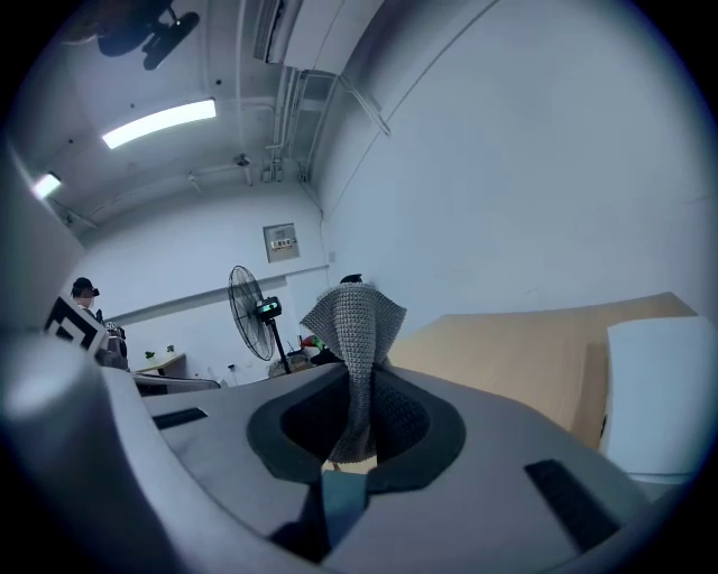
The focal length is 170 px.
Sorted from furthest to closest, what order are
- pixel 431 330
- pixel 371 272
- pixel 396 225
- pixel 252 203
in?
1. pixel 252 203
2. pixel 371 272
3. pixel 396 225
4. pixel 431 330

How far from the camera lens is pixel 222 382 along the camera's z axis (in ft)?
5.557

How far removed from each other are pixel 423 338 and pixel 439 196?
0.733m

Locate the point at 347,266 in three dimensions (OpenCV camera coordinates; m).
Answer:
(-0.147, -0.186, 2.054)

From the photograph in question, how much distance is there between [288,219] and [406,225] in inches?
75.96

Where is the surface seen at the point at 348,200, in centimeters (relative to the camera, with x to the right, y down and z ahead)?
(-11.6, -86.6, 170.7)

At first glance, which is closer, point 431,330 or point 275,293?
point 431,330

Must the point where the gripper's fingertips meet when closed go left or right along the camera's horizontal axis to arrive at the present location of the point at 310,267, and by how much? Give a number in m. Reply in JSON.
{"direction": "left", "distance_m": 0.697}

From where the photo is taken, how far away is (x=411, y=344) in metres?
0.623

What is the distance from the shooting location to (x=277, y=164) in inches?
78.54

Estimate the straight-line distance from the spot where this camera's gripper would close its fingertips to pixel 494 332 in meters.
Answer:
0.599

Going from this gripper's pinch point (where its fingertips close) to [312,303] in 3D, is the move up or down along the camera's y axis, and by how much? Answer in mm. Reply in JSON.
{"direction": "down", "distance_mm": 253}

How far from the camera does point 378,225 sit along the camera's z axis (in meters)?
1.359

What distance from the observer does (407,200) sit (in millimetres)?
1023

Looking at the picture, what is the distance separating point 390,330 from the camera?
4.16 inches

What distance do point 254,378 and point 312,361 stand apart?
3.893 ft

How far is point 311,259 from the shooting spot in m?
2.405

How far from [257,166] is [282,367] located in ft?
9.015

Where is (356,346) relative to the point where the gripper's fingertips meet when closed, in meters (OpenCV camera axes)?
(0.005, -0.015, -0.011)

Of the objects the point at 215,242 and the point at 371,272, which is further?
the point at 215,242

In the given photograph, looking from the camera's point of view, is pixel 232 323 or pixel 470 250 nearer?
pixel 470 250

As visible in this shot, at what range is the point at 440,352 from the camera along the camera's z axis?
48.9 centimetres

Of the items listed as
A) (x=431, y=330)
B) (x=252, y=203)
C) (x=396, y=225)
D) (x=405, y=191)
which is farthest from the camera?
(x=252, y=203)

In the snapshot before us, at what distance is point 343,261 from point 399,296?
1.021m

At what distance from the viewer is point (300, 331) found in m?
2.237

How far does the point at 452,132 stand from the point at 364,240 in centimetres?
112.6

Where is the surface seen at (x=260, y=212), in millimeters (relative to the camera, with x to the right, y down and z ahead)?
(-1435, -1008, 2185)
